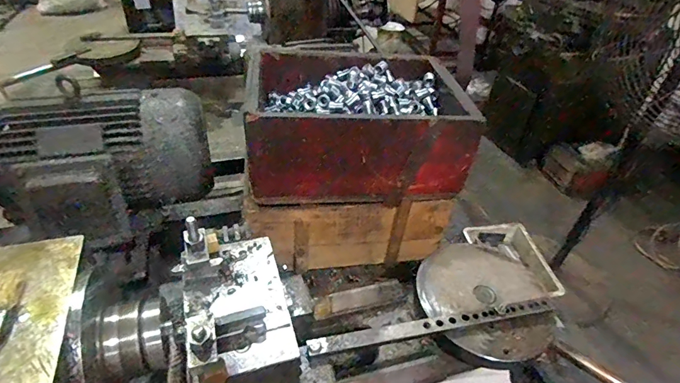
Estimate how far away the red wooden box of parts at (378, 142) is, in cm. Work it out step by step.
Edges: (243, 125), (485, 125)
Actual size ≈ 42.0 cm
Apparent size = 485 − 243 = 242 px
Focal length ≈ 410 px
Distance = focal length × actual size ÷ apparent size = 410 × 42.0 ÷ 242 = 71.2 cm
